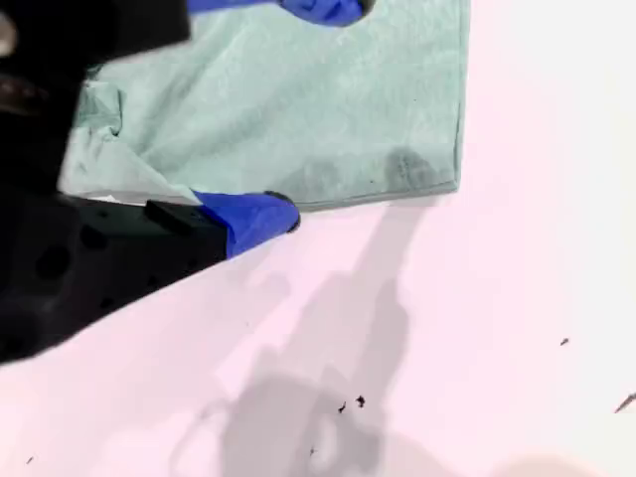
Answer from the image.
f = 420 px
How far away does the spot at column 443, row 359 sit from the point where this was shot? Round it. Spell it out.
thirteen centimetres
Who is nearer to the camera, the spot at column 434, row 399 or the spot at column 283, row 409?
the spot at column 434, row 399
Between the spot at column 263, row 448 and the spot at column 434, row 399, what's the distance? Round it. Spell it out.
seven centimetres
